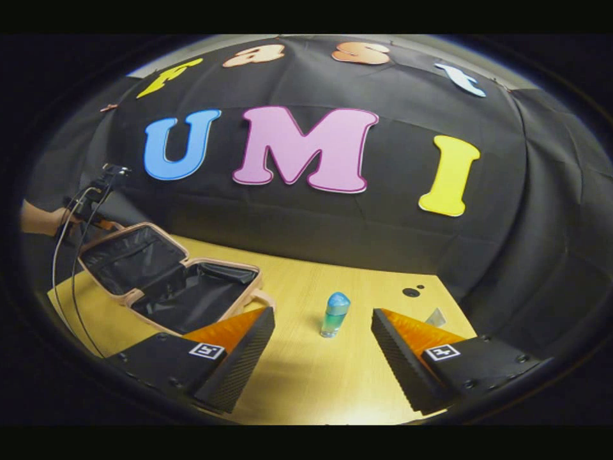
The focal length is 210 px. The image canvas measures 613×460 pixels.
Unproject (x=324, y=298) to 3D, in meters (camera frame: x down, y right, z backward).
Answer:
(0.195, 0.044, -0.487)

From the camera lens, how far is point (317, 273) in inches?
23.50

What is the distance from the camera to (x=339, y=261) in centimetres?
62.0

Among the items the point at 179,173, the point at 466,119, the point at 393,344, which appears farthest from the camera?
the point at 179,173

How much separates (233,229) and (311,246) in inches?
10.19

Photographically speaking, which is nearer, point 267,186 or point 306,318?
point 306,318

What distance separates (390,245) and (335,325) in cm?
33.7

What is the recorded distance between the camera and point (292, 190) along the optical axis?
1.749 feet

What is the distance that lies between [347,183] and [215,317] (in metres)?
0.475

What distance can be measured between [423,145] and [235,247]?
0.682 metres

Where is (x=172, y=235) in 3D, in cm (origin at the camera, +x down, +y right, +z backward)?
(2.1, -55.4, -70.2)

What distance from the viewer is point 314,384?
9.30 inches

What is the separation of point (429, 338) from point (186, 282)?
0.547m

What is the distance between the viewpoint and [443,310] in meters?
0.423

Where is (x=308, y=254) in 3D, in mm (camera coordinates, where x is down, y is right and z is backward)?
(87, 7, -629)

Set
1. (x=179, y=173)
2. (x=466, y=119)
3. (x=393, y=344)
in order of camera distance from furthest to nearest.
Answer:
1. (x=179, y=173)
2. (x=466, y=119)
3. (x=393, y=344)

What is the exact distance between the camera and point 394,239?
1.796 feet

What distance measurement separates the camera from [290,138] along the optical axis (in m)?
0.476

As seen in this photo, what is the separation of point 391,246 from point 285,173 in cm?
38.1

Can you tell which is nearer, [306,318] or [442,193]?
[306,318]

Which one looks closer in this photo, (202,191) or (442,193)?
(442,193)

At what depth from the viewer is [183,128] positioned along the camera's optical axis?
49.5 centimetres

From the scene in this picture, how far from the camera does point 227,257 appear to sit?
0.638 metres
